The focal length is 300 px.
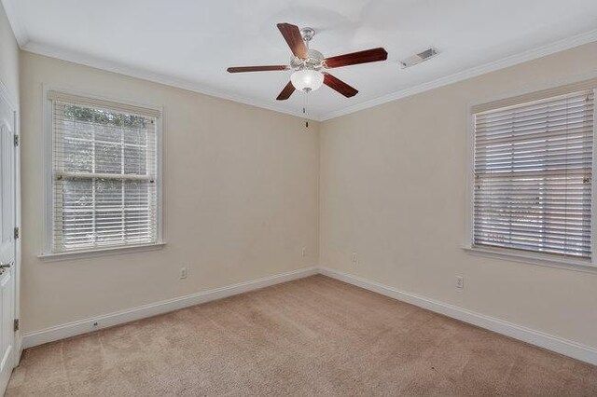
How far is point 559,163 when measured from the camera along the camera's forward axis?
252 cm

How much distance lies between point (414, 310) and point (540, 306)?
116 centimetres

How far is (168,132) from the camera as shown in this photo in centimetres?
330

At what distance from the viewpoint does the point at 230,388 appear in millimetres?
2068

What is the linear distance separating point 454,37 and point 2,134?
337 centimetres

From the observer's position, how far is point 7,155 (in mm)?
2068

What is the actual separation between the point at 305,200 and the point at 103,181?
8.85 ft

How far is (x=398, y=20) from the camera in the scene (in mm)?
2199

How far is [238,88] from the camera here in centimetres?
361

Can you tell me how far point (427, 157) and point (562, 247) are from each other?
148cm

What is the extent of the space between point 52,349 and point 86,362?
17.1 inches

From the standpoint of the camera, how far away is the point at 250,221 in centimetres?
403

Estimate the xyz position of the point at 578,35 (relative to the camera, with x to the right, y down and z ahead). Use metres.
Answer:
(2.24, -1.30, 2.37)

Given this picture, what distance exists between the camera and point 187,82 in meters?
3.38

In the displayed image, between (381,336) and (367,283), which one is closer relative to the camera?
(381,336)

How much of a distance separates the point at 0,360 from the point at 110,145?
73.9 inches

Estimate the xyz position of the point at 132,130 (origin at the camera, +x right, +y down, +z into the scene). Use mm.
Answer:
(-1721, -713, 3074)

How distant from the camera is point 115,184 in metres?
2.96

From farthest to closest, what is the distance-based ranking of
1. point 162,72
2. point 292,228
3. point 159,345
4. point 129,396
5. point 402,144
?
point 292,228 > point 402,144 > point 162,72 > point 159,345 > point 129,396

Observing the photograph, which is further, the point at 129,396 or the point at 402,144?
the point at 402,144

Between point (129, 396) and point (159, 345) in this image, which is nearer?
point (129, 396)

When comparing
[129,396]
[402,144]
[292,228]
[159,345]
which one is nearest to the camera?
[129,396]

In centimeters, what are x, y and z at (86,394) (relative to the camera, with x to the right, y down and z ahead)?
(-143, 132, 199)
